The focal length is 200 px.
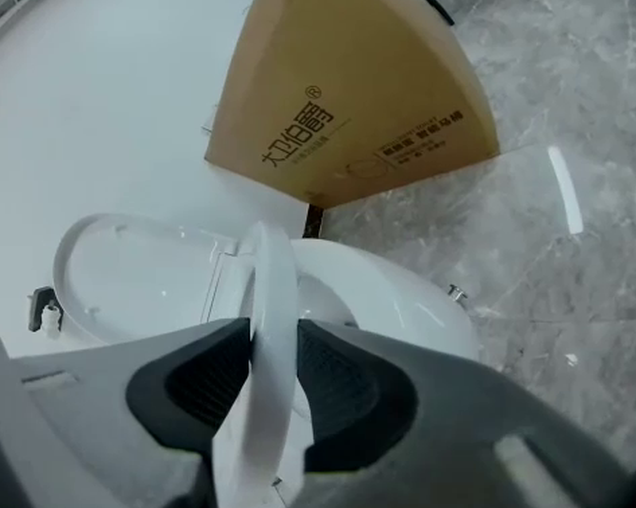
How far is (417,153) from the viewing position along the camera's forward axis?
1.681ft

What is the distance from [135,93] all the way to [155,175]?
0.473 metres

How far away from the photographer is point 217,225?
0.748 m

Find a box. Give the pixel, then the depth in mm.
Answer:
[347, 108], 392 mm

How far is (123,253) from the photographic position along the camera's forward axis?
41.4 centimetres

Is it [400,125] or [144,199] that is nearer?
[400,125]

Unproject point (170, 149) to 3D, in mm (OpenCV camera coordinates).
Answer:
(-610, -427, 632)

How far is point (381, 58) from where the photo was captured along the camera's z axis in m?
0.267

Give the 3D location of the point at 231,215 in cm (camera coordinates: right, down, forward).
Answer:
(-35.6, -15.6, 78.2)

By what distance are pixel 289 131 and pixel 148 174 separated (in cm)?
60.9

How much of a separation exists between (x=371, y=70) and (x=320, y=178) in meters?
0.437

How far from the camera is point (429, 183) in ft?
1.949

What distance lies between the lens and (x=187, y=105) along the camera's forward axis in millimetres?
661

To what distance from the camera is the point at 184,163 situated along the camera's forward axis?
67.0cm

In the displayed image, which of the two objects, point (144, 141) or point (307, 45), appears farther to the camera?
point (144, 141)

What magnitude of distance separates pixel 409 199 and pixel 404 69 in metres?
0.419

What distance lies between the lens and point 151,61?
0.528 m

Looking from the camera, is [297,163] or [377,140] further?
[297,163]
